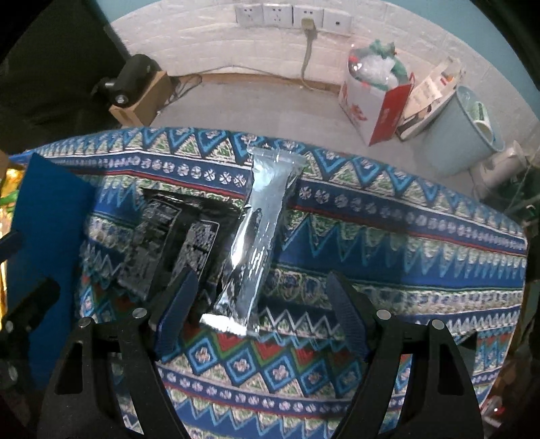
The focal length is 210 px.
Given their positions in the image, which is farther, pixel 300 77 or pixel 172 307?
pixel 300 77

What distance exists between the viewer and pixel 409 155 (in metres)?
0.554

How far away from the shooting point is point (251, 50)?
21.13 inches

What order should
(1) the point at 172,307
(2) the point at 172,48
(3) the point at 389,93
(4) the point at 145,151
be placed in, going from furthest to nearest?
(2) the point at 172,48, (3) the point at 389,93, (4) the point at 145,151, (1) the point at 172,307

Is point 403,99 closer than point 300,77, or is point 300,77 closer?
point 403,99

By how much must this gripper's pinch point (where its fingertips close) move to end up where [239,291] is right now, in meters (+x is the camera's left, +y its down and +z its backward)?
(0.017, 0.017, -0.016)

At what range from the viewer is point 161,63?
60.8 cm

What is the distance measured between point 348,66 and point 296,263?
481 mm

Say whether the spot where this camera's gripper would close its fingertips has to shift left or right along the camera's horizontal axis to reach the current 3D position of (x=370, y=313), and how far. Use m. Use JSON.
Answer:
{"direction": "right", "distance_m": 0.043}

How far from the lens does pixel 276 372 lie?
0.502 ft

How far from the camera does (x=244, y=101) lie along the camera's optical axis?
2.140 ft

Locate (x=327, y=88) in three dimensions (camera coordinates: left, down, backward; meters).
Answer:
(-0.240, -0.470, -0.620)

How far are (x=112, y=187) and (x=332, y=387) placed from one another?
0.309m

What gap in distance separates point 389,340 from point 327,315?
0.380 ft

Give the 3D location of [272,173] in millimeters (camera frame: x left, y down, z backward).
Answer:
(-8, -34, -154)

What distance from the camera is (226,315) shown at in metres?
0.147

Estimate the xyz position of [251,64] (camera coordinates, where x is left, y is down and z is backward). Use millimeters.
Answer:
(35, -553, -602)

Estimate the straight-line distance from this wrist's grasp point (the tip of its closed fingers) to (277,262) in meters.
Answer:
0.044

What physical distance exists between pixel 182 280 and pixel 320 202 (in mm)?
122

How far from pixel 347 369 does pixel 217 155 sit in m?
0.236

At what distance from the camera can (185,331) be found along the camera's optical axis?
16.1cm

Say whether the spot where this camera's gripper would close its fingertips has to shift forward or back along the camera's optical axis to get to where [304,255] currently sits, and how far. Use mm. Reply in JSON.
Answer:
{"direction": "forward", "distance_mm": 41}

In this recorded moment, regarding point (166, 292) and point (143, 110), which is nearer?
point (166, 292)

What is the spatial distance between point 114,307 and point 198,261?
0.114m

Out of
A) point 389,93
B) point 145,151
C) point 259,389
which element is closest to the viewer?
point 259,389

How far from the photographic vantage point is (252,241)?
150 mm

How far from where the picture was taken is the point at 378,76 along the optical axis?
35.9 centimetres
